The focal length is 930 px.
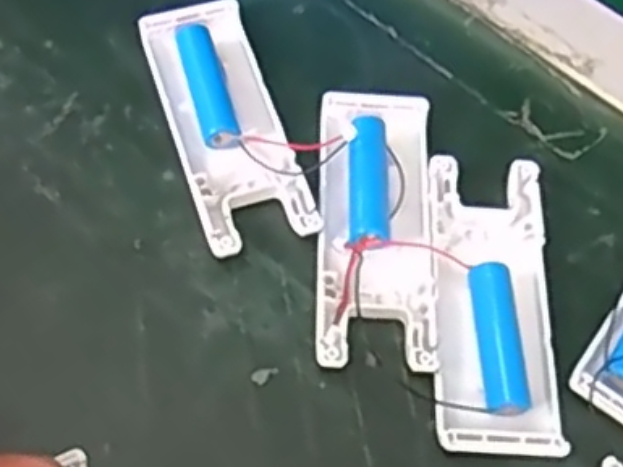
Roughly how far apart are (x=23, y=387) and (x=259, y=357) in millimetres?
76

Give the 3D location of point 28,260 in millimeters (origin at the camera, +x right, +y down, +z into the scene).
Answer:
(-97, 9, 318)

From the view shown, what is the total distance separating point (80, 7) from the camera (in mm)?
368

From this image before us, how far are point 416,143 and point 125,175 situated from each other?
0.351 feet

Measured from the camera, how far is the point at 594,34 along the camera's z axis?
378 millimetres

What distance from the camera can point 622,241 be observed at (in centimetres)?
34.0

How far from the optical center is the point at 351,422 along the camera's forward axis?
0.30 m

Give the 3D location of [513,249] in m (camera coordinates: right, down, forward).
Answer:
(0.071, 0.006, 0.331)

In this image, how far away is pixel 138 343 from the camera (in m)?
0.31

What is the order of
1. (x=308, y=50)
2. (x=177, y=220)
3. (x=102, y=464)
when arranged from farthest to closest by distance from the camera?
(x=308, y=50) > (x=177, y=220) > (x=102, y=464)

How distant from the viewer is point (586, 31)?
379mm

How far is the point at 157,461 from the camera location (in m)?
0.29

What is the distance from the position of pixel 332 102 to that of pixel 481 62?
0.222ft

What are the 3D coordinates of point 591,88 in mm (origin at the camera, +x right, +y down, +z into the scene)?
(109, -57, 366)

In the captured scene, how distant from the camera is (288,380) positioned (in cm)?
30.7

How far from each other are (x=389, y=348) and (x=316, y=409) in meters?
0.03

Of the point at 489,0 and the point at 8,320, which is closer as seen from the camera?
the point at 8,320

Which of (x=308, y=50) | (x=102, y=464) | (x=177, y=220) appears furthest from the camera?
(x=308, y=50)

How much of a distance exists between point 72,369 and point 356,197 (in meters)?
0.11

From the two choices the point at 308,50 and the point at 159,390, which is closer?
the point at 159,390

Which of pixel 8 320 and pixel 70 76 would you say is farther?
pixel 70 76

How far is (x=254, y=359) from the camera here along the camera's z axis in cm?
30.9

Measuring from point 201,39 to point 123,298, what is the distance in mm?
105
